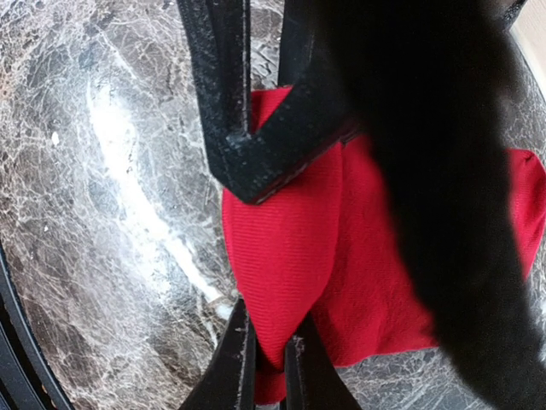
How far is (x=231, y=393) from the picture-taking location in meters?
0.04

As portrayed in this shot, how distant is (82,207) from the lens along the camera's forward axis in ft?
0.30

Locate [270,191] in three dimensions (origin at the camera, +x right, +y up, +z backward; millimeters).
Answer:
(1, 3, -65)

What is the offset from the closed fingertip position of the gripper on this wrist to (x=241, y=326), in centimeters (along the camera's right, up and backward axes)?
(-0.6, 0.2, 1.8)

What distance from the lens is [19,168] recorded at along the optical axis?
0.09 meters

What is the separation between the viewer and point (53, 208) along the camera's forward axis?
0.09 metres

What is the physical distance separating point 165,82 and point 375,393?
14.6 centimetres

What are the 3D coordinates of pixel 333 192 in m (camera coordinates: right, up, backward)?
(0.017, 0.003, -0.072)

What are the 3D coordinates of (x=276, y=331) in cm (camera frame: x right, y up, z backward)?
(0.3, -2.9, -6.4)

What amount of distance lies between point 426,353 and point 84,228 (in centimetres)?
14.4

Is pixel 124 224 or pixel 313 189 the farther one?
pixel 124 224

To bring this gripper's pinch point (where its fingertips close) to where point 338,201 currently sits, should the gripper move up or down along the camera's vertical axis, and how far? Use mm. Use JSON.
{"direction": "up", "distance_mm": 31}

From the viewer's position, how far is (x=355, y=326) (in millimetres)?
92

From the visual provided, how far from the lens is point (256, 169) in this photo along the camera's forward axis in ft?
0.20

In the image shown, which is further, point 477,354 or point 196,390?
point 477,354

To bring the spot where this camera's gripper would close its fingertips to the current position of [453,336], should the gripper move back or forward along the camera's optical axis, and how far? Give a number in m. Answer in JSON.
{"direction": "forward", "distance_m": 0.017}

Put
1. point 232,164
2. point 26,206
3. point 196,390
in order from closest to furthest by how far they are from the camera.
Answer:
point 196,390, point 232,164, point 26,206

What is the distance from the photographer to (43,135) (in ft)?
0.29

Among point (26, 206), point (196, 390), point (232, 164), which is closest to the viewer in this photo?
point (196, 390)

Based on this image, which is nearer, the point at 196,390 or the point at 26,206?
the point at 196,390

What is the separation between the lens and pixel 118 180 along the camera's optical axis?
91 mm

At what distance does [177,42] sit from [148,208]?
0.06 m

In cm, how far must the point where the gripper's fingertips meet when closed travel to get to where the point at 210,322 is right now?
2.6

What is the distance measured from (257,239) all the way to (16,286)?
0.10m

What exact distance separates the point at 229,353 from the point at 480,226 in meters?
0.11

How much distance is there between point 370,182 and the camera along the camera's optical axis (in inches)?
3.70

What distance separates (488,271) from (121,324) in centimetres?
14.7
